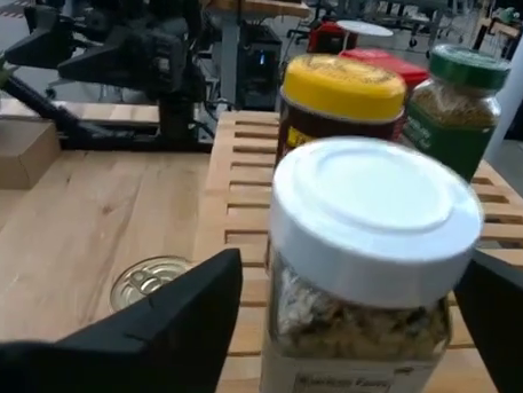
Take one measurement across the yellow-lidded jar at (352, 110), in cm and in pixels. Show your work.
Physical size ~ 4.5 cm
Edge pixels: (281, 105), (399, 114)
Size in the image = sqrt((399 - 281)**2 + (114 - 105)**2) = 118 px
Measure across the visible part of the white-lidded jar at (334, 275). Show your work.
Physical size ~ 4.1 cm
Edge pixels: (269, 272), (456, 282)
Size in the image = sqrt((456 - 269)**2 + (282 - 272)**2) = 187 px
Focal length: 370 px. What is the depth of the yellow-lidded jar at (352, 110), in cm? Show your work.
Depth = focal length * physical size / size in the image = 370 * 4.5 / 118 = 14.1 cm
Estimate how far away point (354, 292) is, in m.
0.068
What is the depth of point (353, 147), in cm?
8.6
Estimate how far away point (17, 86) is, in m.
0.497
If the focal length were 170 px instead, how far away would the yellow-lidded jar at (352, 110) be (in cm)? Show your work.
Depth = focal length * physical size / size in the image = 170 * 4.5 / 118 = 6.5 cm
